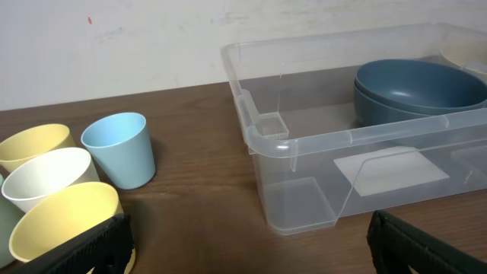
Would the gripper have to move left or right to meet the container at <338, 170>? Reply in plain English.
Hmm, right.
Figure out the distance from the fingertips to the pale yellow cup at <44, 138>. Reply in plain English.
The gap is 34.8 centimetres.
which way to nudge the arm for the blue bowl at <420, 87>, left or right
Reply in plain English.
Easy: right.
What direction, left or right, puts the gripper in line with the white cup at <62, 168>? Reply in plain English.
The answer is left.
